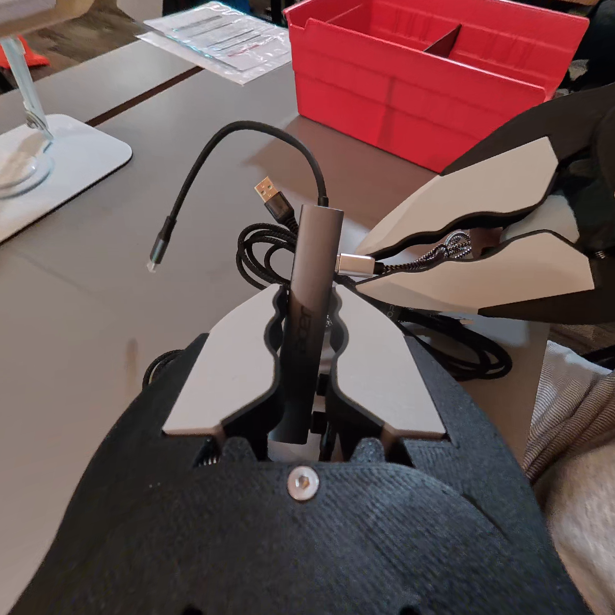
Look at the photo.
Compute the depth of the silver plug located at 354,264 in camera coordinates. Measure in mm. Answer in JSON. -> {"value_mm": 129}
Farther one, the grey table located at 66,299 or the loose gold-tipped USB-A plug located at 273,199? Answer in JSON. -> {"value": "grey table"}
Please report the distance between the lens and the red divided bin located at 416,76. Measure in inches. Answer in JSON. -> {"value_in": 10.1}
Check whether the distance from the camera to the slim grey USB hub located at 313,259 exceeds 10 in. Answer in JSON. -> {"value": false}
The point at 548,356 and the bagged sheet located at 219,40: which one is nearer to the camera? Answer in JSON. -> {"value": "point at 548,356"}
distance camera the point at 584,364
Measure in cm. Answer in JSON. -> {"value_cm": 31.1}
